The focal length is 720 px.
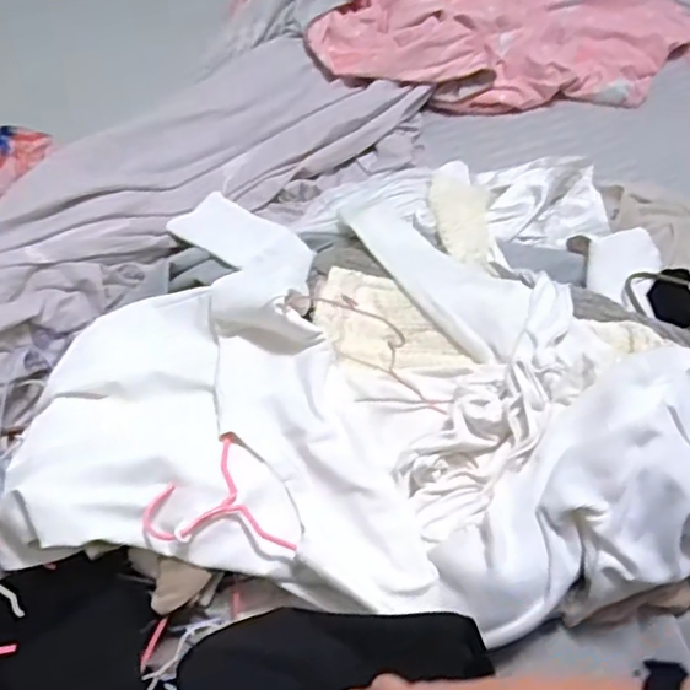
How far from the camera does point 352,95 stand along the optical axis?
3.929 feet

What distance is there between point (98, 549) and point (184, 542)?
0.104 metres

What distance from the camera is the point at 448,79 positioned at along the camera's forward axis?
1179mm

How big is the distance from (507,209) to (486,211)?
1.45 inches

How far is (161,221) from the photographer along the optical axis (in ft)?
3.586

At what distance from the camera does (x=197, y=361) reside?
36.68 inches

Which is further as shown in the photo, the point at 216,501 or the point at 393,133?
the point at 393,133

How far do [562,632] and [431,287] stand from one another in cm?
43.6

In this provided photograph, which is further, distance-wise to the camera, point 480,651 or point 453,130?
point 453,130

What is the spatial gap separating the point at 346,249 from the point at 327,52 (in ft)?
1.302

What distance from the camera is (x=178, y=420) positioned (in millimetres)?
866

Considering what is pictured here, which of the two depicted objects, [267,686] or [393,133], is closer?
[267,686]

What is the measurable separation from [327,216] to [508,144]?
1.065 ft

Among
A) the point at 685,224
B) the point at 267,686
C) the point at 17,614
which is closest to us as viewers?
the point at 267,686

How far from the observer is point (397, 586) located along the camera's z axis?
0.742m

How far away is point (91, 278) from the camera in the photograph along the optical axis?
3.281 feet

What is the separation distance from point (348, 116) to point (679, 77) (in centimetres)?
57.7

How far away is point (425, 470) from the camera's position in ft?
2.688

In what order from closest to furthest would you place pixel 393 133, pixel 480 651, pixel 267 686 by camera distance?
pixel 267 686
pixel 480 651
pixel 393 133

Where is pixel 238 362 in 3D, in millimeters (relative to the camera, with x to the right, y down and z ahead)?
(-137, 23, 934)

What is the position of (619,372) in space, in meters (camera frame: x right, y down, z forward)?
(0.299, 0.030, 0.775)

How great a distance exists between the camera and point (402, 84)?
119.4 centimetres

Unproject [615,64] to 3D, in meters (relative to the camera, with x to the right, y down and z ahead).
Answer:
(0.479, -0.496, 1.272)
